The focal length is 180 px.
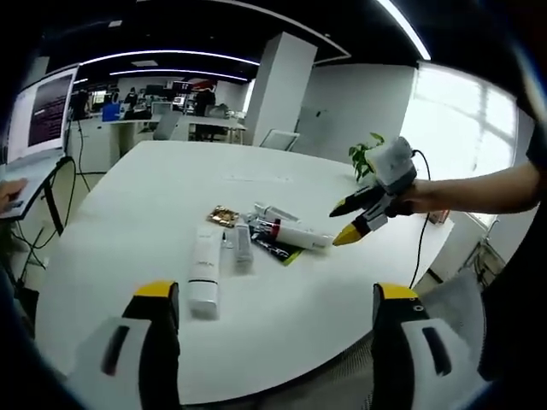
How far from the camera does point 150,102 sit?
3.871 metres

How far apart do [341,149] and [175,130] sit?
103.26 inches

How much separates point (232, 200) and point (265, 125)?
8.660ft

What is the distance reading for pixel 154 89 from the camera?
3.669m

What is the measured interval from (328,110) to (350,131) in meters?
0.737

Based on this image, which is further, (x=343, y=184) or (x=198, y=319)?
(x=343, y=184)

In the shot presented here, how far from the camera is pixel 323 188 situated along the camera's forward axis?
2.527 feet

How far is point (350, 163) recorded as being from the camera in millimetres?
2800

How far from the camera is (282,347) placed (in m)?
0.181

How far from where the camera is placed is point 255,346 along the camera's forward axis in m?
0.174

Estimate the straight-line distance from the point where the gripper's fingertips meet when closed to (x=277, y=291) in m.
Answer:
0.165

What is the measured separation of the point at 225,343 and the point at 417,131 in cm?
280.2

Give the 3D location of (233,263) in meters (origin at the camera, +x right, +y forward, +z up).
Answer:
(-0.075, 0.294, -0.101)

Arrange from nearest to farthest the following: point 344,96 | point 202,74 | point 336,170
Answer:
point 336,170
point 344,96
point 202,74

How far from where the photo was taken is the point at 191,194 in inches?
17.97

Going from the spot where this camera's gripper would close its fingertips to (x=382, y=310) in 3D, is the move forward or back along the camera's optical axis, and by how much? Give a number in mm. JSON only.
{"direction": "back", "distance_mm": 52}

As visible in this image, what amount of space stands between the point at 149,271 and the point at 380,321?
0.301 metres

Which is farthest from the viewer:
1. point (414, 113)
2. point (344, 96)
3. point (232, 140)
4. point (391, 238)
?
point (232, 140)

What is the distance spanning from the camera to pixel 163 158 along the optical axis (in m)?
0.646

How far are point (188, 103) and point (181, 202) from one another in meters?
4.944

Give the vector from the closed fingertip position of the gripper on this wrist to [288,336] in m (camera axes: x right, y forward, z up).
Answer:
(0.018, 0.072, -0.128)

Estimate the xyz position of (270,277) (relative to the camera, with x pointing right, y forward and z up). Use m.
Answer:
(-0.011, 0.288, -0.122)

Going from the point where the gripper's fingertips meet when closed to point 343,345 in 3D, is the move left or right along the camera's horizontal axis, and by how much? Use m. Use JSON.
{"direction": "right", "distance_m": 0.099}

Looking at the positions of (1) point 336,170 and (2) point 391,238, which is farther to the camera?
(1) point 336,170

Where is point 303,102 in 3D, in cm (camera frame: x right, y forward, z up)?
(61.6, 364.0, 236.4)

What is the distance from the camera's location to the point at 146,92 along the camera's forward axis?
3.600m

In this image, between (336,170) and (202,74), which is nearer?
(336,170)
